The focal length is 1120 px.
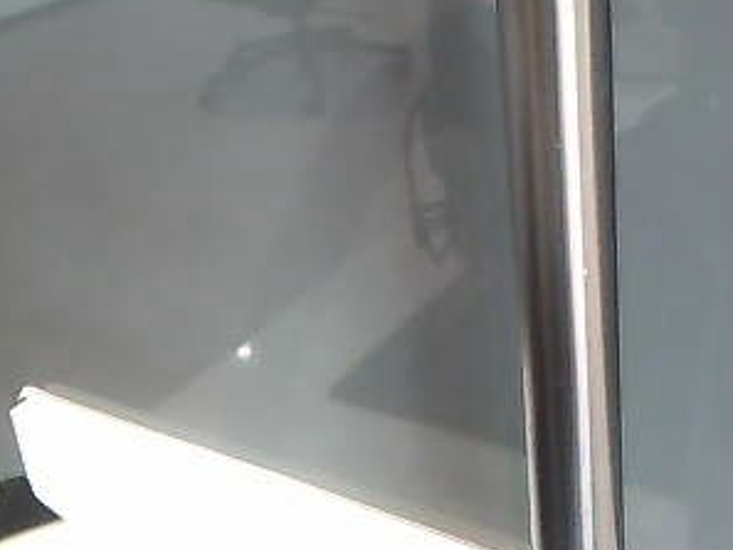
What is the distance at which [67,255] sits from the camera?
1.586ft

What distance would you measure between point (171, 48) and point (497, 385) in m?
0.16

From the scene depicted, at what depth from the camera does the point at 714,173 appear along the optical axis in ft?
0.98

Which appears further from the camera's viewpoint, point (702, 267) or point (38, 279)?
point (38, 279)

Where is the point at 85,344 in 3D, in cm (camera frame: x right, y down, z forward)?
(-12.3, 3.0, 50.6)

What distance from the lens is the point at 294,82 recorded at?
370 mm

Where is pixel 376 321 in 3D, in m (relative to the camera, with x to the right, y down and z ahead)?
(0.004, 0.016, 0.397)

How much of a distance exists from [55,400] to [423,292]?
0.775ft

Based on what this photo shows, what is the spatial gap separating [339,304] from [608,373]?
0.512 feet

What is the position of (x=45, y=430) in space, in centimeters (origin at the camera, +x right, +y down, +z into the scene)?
(-14.9, 7.2, 54.3)

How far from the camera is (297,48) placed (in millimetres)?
363

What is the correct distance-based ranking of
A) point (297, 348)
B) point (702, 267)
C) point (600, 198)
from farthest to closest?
point (297, 348), point (702, 267), point (600, 198)

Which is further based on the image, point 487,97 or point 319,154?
point 319,154

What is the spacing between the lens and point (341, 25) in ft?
1.14

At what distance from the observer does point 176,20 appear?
1.275 ft

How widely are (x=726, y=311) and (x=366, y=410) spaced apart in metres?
0.15

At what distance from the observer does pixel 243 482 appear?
0.48m

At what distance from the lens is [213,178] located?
0.41 meters

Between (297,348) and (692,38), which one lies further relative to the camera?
(297,348)

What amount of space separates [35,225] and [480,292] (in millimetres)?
216

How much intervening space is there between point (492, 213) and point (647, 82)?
7.0 centimetres

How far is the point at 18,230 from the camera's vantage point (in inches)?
19.49

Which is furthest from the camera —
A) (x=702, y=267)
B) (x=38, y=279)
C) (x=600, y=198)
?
(x=38, y=279)
